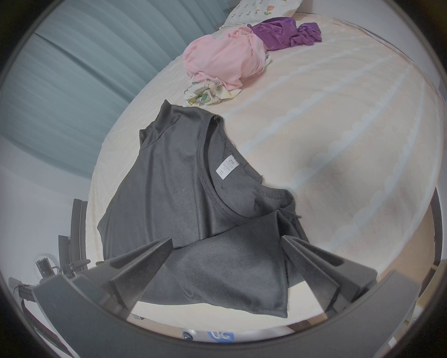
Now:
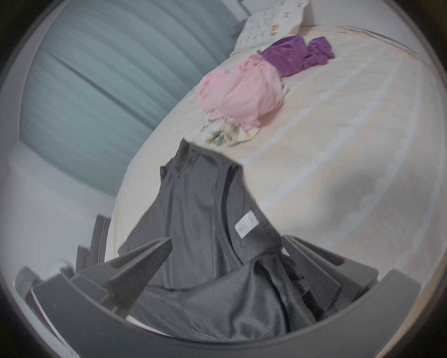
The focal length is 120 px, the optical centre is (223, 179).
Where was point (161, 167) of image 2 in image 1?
[141, 130]
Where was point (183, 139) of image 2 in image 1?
[165, 100]
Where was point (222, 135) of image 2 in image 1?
[205, 92]
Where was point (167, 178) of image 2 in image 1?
[147, 141]
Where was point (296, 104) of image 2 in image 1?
[277, 72]
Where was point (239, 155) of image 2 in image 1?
[221, 110]
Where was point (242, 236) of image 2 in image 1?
[223, 178]
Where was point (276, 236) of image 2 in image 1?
[256, 175]
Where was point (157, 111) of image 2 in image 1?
[136, 83]
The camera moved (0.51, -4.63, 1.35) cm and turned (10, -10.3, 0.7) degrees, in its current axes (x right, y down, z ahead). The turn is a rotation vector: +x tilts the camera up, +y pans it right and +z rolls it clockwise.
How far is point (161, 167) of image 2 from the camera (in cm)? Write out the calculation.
Same point in image 1: (141, 130)
Lens distortion: too large to triangulate
Depth by eye ≈ 35.7 cm
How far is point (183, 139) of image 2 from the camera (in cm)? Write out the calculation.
Same point in image 1: (165, 100)
Lens distortion: too large to triangulate
Depth by eye ≈ 31.7 cm
